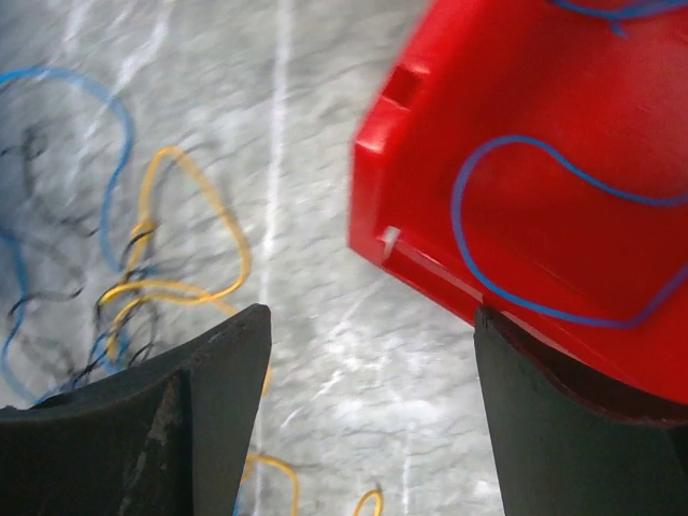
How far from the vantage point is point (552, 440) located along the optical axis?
0.07 meters

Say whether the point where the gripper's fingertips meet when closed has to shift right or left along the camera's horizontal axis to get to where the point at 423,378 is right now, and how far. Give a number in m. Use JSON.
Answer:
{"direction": "right", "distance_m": 0.026}

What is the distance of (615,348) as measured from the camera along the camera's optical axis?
0.536ft

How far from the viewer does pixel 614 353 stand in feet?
0.54

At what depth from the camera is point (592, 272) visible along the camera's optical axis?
16.3 cm

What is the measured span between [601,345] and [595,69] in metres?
0.10

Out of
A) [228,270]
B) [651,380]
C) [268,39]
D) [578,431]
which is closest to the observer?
[578,431]

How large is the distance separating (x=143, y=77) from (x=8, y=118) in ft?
0.28

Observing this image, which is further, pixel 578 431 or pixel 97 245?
pixel 97 245

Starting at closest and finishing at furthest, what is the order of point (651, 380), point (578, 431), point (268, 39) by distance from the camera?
point (578, 431), point (651, 380), point (268, 39)

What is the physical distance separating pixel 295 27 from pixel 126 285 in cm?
15.0

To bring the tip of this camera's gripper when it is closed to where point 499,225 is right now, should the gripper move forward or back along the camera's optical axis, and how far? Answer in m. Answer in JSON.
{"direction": "forward", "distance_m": 0.021}

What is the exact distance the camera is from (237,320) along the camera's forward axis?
5.08 inches

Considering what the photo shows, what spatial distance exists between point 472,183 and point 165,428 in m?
0.13

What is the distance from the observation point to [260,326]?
5.44 inches

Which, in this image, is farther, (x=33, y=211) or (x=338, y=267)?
(x=33, y=211)

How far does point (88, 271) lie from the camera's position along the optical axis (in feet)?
0.83

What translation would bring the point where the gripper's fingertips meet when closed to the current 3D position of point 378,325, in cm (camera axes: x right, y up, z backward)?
(0.7, -1.1, -5.2)

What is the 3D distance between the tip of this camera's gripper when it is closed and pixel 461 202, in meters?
0.06

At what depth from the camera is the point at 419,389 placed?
201 mm

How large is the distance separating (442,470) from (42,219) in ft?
0.77

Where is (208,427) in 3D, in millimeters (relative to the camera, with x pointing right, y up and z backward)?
(-28, -35, -100)

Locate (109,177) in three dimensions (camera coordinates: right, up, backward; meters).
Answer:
(-0.112, 0.038, -0.234)

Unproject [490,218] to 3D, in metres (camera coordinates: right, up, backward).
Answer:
(0.055, 0.015, -0.170)

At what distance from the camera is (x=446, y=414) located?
0.20 metres

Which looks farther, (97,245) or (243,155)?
(97,245)

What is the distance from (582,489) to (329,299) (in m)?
0.15
